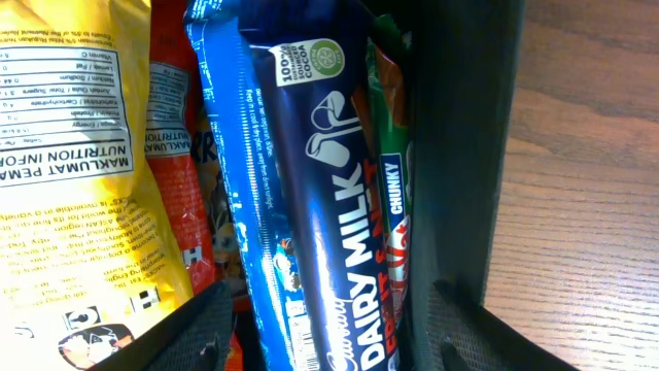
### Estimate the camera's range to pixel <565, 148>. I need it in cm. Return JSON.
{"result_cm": 14.8}

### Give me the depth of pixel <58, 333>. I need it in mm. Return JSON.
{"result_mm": 82}

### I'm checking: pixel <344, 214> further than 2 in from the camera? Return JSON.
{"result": true}

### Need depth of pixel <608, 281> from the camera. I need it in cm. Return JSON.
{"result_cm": 16.9}

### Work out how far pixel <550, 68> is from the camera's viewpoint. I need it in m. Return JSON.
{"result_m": 0.137}

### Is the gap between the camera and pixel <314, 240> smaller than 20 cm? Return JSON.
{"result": true}

